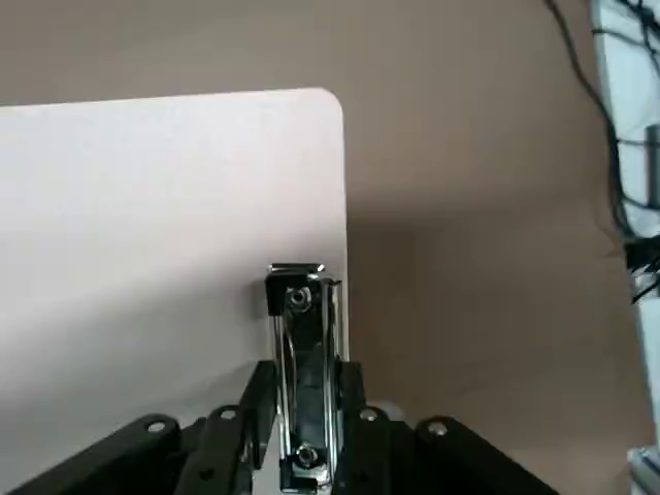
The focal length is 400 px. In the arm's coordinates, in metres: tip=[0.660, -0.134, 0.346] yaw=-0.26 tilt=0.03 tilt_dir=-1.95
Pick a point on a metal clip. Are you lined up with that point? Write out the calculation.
Metal clip: at (303, 362)
Where the gripper would land: (310, 382)
Gap right in the image ~ -0.003 m
Gap up in the image ~ 0.010 m
Image right, in the arm's axes = (cos(yaw), sin(yaw)) = (cos(-0.26), sin(-0.26)) = (0.966, -0.257)
Image up, in the arm's axes = (-sin(yaw), cos(yaw)) = (0.257, 0.966)
Move = gap right * image right + gap up * image up = -0.003 * (0.966, -0.257) + 0.010 * (0.257, 0.966) = (0.000, 0.010) m
Target = tip + move = (0.660, -0.134) + (0.000, 0.010) = (0.660, -0.124) m
Distance to move = sqrt(0.000**2 + 0.010**2) = 0.010 m
Lined up (within 0.02 m)? 0.010 < 0.02, so yes
